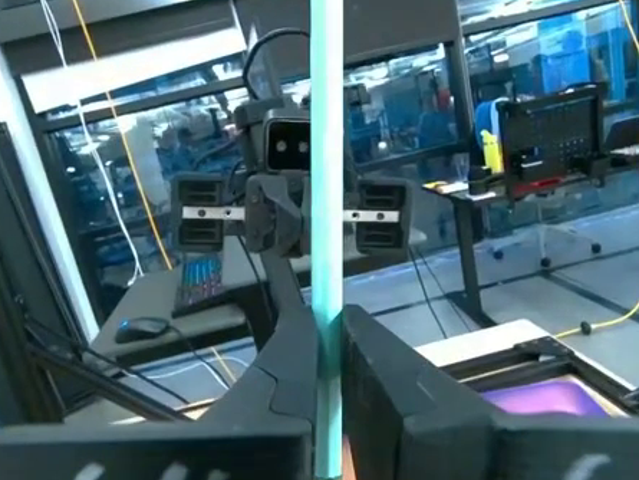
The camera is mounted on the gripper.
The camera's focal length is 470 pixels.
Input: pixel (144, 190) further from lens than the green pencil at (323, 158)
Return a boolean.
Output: true
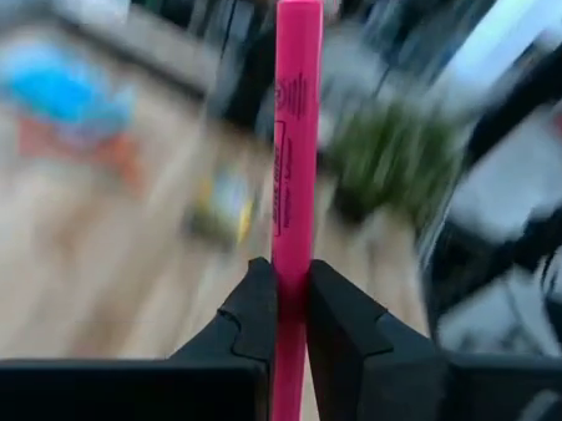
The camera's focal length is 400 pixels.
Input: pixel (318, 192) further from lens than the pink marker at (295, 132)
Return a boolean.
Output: true
